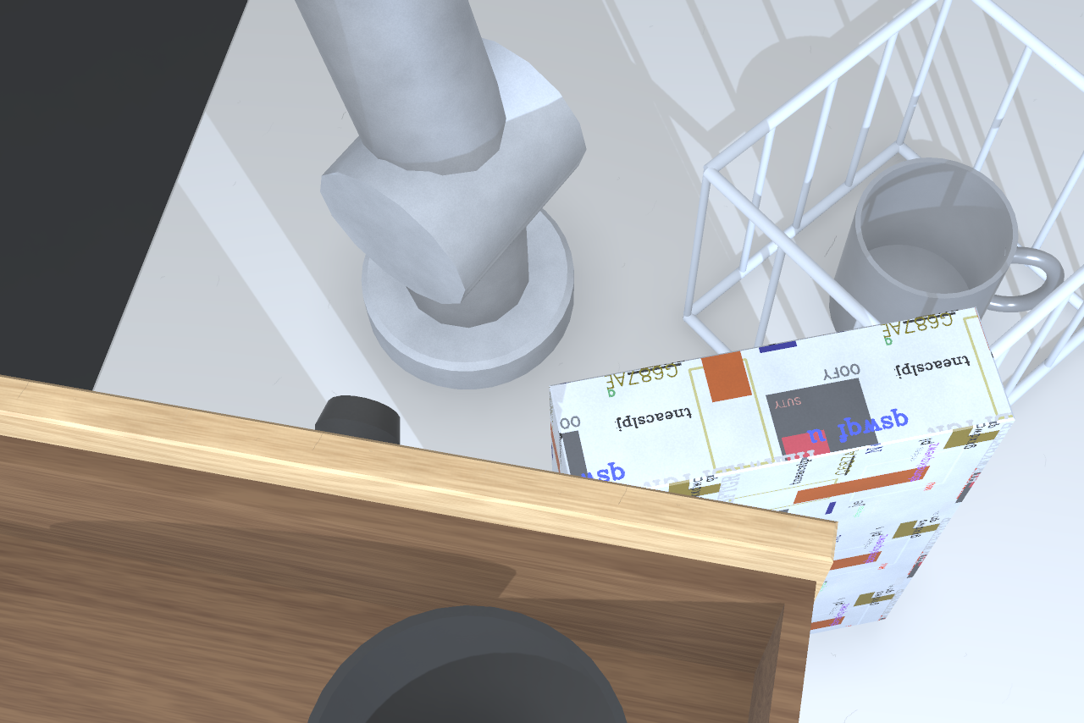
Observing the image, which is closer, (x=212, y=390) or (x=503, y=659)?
(x=503, y=659)

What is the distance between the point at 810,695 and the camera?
0.892 metres

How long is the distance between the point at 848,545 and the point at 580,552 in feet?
1.087

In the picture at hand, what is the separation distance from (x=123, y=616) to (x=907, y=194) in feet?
1.895

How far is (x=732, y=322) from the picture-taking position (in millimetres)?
990

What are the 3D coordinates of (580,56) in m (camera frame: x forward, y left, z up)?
(1.076, -0.026, 0.206)

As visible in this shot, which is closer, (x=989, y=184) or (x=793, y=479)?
(x=793, y=479)

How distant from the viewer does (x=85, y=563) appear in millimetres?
545

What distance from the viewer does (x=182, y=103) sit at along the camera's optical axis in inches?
84.84

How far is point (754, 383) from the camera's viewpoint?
648mm

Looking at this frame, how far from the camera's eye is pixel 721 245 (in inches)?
39.88

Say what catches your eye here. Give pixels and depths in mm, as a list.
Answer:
- mug (934, 245): 996 mm

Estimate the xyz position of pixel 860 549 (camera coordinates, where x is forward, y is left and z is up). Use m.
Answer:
(0.768, -0.153, -0.091)

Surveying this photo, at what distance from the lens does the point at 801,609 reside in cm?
44.8

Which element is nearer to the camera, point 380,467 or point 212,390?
point 380,467

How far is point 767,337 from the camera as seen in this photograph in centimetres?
98.5

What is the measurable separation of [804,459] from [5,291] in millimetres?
1618
